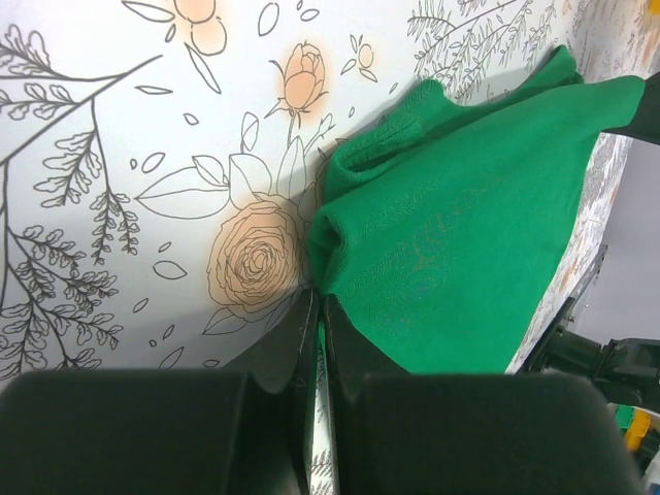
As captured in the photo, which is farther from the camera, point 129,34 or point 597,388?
point 597,388

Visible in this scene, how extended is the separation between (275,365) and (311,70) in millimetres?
87

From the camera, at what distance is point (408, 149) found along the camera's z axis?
0.162 meters

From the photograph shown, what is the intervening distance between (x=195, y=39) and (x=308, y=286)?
3.48 inches

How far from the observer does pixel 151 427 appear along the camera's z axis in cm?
3.0

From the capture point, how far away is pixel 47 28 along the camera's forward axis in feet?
0.240

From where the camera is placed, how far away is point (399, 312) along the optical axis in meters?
0.188

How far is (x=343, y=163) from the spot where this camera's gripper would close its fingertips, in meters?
0.050

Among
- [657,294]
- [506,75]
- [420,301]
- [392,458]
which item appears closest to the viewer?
[392,458]

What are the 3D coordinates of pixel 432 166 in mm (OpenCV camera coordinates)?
(44, -33, 159)

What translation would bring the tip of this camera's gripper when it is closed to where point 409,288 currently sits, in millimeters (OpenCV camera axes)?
(42, -1, 39)

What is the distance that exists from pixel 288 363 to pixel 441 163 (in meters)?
0.114

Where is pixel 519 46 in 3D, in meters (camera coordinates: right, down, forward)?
(0.109, -0.113, 0.221)

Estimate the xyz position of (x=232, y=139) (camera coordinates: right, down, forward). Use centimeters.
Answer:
(-2.4, -3.0, 10.8)

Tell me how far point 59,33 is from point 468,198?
17.4 cm

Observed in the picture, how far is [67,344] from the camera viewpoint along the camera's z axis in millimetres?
93

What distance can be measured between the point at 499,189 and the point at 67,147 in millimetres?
204

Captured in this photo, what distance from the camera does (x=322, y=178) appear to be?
138 millimetres

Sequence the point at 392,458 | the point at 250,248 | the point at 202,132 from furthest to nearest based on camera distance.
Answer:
the point at 250,248, the point at 202,132, the point at 392,458

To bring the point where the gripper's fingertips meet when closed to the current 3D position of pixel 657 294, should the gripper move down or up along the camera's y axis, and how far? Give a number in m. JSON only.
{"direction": "down", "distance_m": 0.062}

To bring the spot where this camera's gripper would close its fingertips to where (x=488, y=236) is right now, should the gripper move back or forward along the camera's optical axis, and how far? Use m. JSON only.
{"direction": "forward", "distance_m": 0.085}

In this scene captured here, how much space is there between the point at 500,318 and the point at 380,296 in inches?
6.26

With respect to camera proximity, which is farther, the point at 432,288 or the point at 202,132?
the point at 432,288

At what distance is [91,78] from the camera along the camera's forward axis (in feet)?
0.263

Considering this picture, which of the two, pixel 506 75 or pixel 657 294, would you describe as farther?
pixel 657 294

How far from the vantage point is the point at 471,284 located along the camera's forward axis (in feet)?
0.780

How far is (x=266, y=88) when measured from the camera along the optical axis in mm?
111
